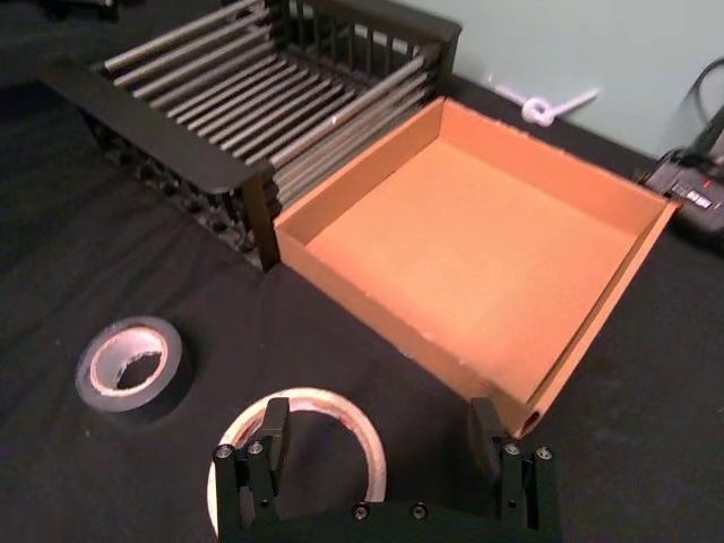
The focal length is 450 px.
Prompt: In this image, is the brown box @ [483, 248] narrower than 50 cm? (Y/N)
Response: Y

